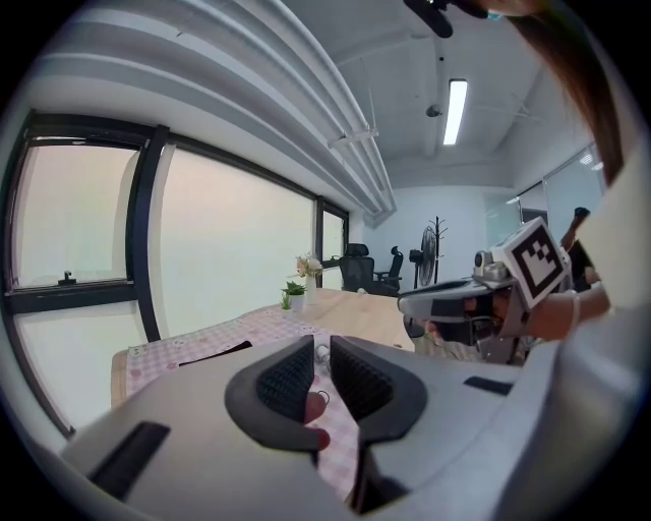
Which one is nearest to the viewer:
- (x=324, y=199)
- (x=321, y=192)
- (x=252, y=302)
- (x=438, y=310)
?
(x=438, y=310)

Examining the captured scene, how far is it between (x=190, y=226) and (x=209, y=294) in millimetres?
466

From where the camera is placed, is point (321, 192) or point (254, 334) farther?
point (321, 192)

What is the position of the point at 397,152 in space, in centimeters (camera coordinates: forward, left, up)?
(284.2, -161.3, 244.7)

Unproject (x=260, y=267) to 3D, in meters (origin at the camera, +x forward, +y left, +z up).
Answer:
(1.266, 0.558, -0.056)

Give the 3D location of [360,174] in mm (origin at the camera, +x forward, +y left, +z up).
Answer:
(1687, -424, 1043)

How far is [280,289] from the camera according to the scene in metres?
1.476

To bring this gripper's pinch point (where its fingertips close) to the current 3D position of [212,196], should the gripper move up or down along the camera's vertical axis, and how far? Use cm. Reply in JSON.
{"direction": "up", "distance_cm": 48.9}

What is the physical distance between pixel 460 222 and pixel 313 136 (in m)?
3.235

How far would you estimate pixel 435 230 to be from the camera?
249.0cm

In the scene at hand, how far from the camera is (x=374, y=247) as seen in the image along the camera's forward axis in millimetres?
3423

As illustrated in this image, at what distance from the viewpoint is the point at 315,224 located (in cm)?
189.8

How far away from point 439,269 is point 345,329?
306.7 centimetres

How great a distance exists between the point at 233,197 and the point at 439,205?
11.951ft

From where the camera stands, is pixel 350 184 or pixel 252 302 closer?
pixel 252 302

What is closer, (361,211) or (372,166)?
(372,166)

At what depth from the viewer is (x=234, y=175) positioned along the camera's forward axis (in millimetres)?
981

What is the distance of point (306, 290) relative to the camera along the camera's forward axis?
86.0cm

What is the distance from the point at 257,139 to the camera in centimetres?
77.3

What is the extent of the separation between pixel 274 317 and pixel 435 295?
75.3 centimetres

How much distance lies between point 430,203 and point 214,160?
12.097ft

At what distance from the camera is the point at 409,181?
3.028 metres

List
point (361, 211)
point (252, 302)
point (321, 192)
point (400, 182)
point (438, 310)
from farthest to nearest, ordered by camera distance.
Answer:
point (400, 182) > point (361, 211) > point (321, 192) > point (252, 302) > point (438, 310)

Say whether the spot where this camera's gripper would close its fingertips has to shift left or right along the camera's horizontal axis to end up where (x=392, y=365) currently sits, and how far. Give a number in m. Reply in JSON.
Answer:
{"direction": "right", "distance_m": 0.023}

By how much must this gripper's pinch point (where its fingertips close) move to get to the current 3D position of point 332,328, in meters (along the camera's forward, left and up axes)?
(0.551, -0.022, -0.253)

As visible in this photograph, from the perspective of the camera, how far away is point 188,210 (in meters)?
0.742

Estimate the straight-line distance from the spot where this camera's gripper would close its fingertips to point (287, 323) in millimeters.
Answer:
656
